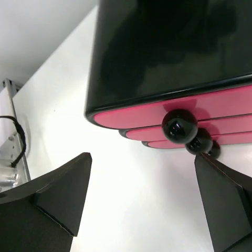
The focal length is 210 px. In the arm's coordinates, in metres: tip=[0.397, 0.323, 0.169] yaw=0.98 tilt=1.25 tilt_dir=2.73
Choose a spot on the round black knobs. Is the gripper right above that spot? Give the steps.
Round black knobs: pixel (179, 126)
Spot straight below the gripper: (202, 181)
Offset right in the picture ≈ 0.021 m (measured parallel to the ground, though from here the point appears left of the landing spot)
Offset up in the picture ≈ 0.028 m
Picture right, in the arm's axes = (cos(yaw), sin(yaw)) = (cos(0.98), sin(0.98)) = (0.557, 0.830)
Picture up, in the arm's axes = (-sin(yaw), cos(yaw)) = (-0.830, 0.557)
Move = offset right * picture right + offset up * picture up = 0.021 * (0.557, 0.830) + 0.028 * (-0.830, 0.557) = (-0.012, 0.033) m
Target = tip + move = (0.397, 0.323) + (-0.012, 0.033) = (0.385, 0.356) m
Length of the move = sqrt((-0.012)^2 + 0.033^2) = 0.035 m
Lined up (within 0.02 m)? 0.035 >= 0.02, so no
